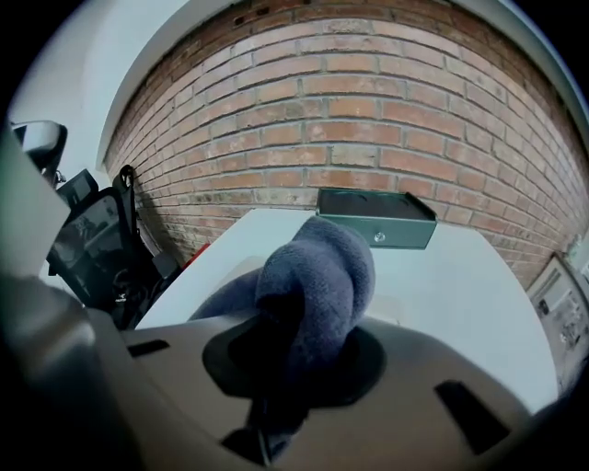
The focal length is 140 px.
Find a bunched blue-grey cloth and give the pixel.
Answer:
(317, 275)

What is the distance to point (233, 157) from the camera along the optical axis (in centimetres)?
39.0

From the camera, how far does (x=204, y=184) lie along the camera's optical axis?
1.582ft

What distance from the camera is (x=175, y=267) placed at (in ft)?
1.336

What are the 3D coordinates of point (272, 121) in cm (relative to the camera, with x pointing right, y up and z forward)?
(-6.0, 29.8, 30.3)

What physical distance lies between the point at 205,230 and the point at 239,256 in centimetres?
51.5

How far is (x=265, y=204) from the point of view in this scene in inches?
18.07

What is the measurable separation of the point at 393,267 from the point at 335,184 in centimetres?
25.0

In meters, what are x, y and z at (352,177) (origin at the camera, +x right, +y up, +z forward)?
(0.149, 0.152, 0.333)

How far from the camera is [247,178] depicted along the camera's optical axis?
0.419 meters

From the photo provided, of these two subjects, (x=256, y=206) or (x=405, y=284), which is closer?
(x=405, y=284)

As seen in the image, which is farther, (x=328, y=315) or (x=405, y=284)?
(x=405, y=284)

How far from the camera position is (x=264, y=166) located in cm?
38.3

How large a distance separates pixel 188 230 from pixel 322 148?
835 mm

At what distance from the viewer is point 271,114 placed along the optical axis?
0.293 m

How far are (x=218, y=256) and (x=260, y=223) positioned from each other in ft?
0.497

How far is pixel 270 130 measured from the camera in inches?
12.50

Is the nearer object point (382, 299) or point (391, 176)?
point (382, 299)
